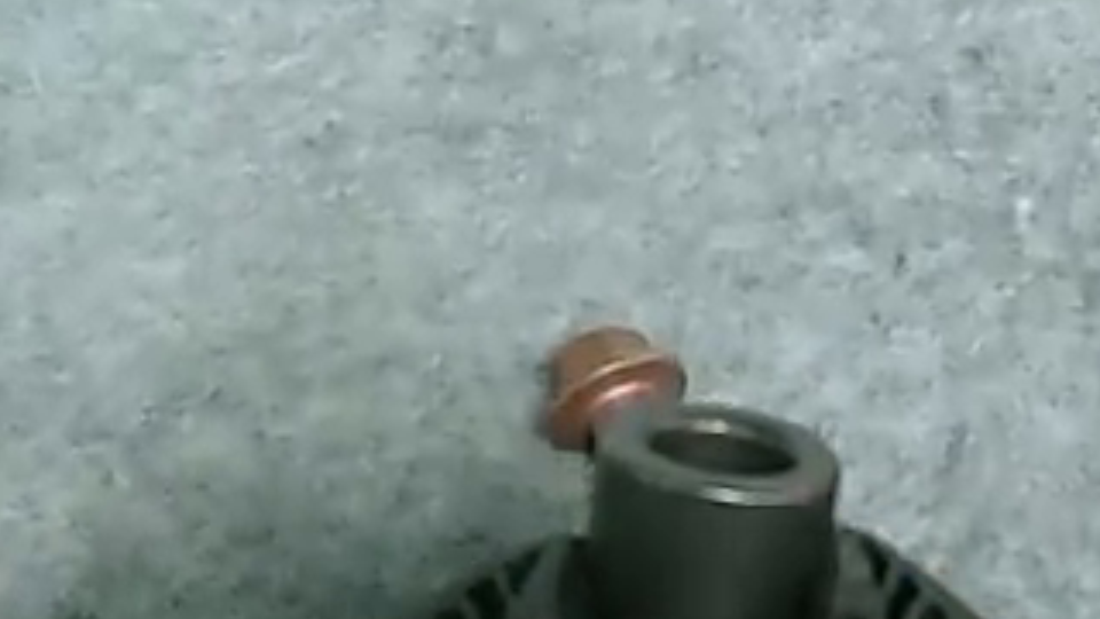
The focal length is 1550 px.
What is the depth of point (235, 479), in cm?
22.4
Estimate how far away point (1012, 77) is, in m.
0.243
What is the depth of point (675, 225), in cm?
23.8
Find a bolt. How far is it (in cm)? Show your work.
Position in the image: (606, 369)
Endpoints: (545, 412), (659, 348)
Apparent span = √((659 - 545)² + (412 - 348)²) = 131 px
Actual span ≈ 1.8 cm
Distance from the camera = focal length × actual span / apparent span = 1550 × 1.8 / 131 = 21.3 cm
